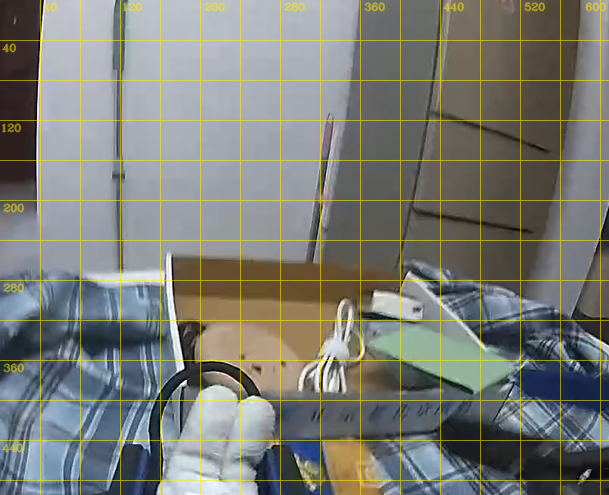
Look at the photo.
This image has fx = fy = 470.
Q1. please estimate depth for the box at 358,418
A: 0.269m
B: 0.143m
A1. A

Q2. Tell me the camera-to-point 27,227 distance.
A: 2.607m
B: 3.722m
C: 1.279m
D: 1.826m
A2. A

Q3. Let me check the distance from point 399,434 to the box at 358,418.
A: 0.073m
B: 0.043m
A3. B

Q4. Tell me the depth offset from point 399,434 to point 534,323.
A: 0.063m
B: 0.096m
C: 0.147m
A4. C

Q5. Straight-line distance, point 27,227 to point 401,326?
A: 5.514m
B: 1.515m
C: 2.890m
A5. C

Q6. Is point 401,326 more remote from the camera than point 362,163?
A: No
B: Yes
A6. A

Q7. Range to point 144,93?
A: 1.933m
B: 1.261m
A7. B

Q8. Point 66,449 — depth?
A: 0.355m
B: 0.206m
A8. B

